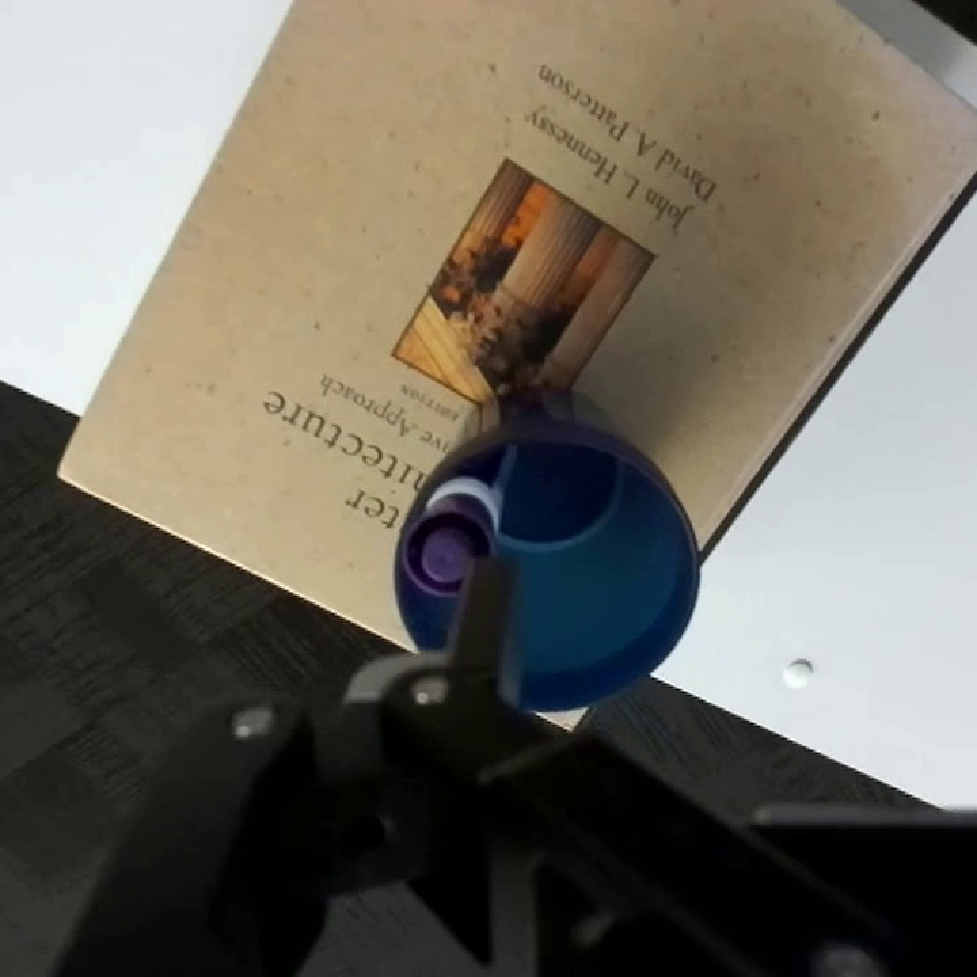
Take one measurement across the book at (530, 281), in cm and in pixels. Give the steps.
Real size ≈ 19.0 cm
Endpoints: (230, 129), (801, 420)
Size in pixels = sqrt((801 - 230)^2 + (420 - 129)^2) = 641 px
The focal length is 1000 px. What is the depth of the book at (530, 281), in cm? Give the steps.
Distance from the camera = focal length * real size / size in pixels = 1000 * 19.0 / 641 = 29.6 cm
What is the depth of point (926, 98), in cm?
28.9
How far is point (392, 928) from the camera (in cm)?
130.1
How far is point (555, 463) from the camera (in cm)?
29.9
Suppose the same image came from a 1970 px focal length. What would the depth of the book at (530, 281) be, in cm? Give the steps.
Distance from the camera = focal length * real size / size in pixels = 1970 * 19.0 / 641 = 58.4 cm
